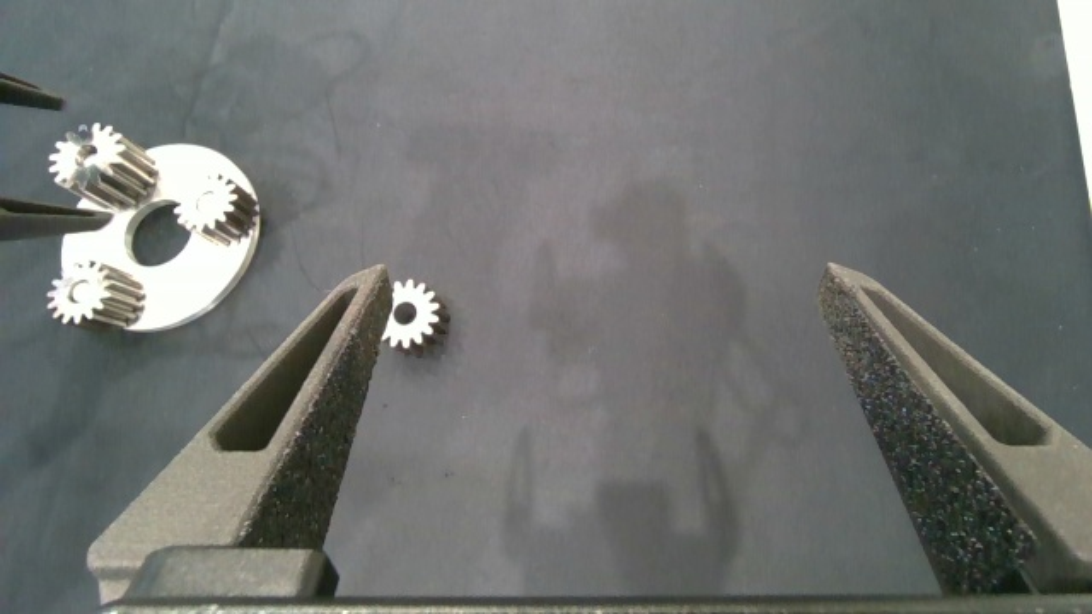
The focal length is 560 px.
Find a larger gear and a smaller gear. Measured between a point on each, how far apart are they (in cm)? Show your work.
Larger gear: pixel (104, 167), depth ≈ 36.5 cm
Smaller gear: pixel (418, 318), depth ≈ 33.3 cm
Gap across the image ≈ 23.9 cm
Depth gap = 36.5 - 33.3 = 3.2 cm
Total distance = sqrt(gap across the image^2 + depth gap^2) = sqrt(23.9^2 + 3.2^2) = 24.1 cm
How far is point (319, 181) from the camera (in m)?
0.395
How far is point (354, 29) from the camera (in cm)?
43.0
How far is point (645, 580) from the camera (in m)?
0.305
